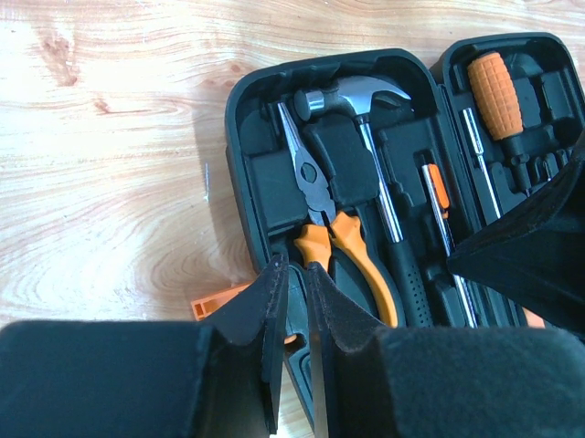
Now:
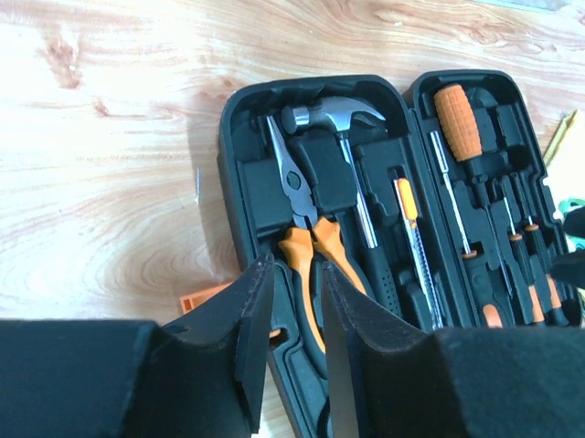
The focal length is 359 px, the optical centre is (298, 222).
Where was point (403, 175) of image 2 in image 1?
[431, 160]
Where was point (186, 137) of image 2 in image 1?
[193, 130]
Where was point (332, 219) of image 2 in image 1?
[352, 213]
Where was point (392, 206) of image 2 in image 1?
[419, 195]
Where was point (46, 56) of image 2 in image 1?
[41, 52]
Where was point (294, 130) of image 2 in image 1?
[308, 117]
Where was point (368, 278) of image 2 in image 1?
[393, 276]
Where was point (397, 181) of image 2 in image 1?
[424, 167]
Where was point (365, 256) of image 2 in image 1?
[389, 252]
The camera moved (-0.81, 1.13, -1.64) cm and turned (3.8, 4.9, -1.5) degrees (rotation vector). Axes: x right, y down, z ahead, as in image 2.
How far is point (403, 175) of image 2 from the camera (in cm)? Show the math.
Match in image 1: (431, 160)
Lens distortion: small
Corrected for the turn = (431, 160) rotated by (-3.8, -4.9, 1.5) degrees = (397, 189)
Shift in y = 189 - 175 = 14 px
Pixels from centre = 189 - 222 = -33 px
Depth = (focal length * move down - pixels from centre * move ahead) / shift = (359 * 1.13 - (-33) * (-1.64)) / 14 = (405.67 - 54.12) / 14 = 351.55 / 14 = 25.1 cm
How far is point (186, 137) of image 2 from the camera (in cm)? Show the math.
Match in image 1: (193, 130)
Lens distortion: small
Corrected for the turn = (193, 130) rotated by (-3.8, -4.9, 1.5) degrees = (163, 150)
Shift in x = 163 - 186 = -23 px
Pixels from centre = 163 - 298 = -135 px
Depth = (focal length * move right - pixels from centre * move ahead) / shift = (359 * (-0.81) - (-135) * (-1.64)) / (-23) = (-290.79 - 221.4) / (-23) = -512.19 / (-23) = 22.3 cm
